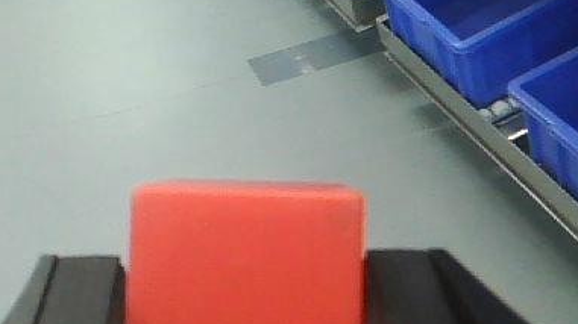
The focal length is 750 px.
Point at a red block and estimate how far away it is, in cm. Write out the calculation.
Location: (246, 276)
Opposite edges: (128, 304), (361, 309)
Size in the image = √((361 − 128)² + (309 − 304)²) = 233 px
Actual size ≈ 3.4 cm
Distance = focal length × actual size / size in the image = 750 × 3.4 / 233 = 10.9 cm
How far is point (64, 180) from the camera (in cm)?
166.5
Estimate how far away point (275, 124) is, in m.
1.716
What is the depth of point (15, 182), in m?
1.682
